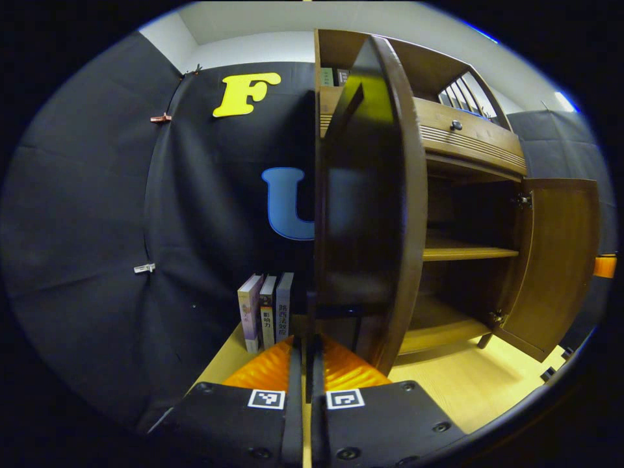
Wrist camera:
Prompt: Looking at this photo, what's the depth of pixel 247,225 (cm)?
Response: 78.6 centimeters

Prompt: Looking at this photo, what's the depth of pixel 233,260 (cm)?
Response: 79.8 centimeters

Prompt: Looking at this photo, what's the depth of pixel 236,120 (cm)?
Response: 71.6 centimeters

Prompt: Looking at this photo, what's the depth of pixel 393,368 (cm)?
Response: 43.9 centimeters

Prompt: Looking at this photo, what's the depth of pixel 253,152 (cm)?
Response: 74.5 centimeters

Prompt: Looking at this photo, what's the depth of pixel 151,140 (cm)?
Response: 59.3 centimeters

